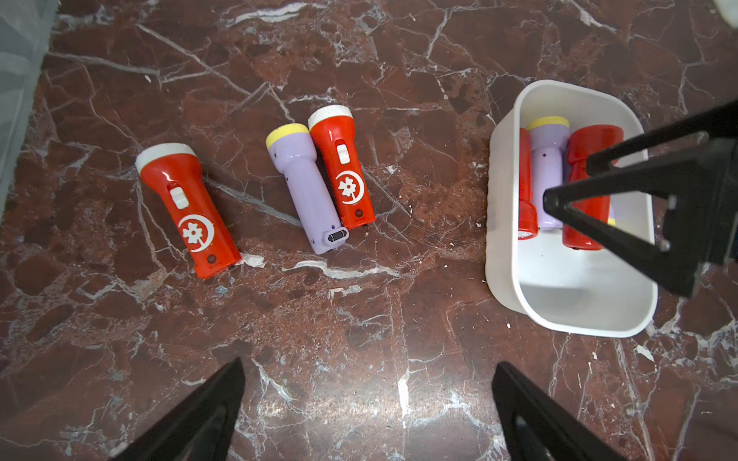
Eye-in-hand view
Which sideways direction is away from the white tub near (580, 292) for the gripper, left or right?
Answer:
left
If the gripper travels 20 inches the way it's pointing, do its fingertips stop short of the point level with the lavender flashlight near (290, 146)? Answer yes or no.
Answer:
no
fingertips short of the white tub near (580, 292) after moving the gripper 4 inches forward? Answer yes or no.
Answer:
yes
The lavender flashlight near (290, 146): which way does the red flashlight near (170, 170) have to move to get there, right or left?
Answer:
right
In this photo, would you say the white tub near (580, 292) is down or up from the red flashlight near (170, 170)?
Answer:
down
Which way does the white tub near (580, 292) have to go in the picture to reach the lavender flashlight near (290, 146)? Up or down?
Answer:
up
